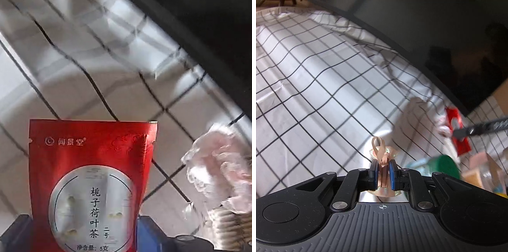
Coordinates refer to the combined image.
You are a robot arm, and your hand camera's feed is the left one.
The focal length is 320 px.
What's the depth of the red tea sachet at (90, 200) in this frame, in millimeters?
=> 125
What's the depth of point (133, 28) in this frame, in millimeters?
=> 334
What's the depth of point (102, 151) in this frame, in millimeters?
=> 127
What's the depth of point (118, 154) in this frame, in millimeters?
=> 128
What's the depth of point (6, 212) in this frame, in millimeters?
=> 286
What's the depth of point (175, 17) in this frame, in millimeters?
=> 208
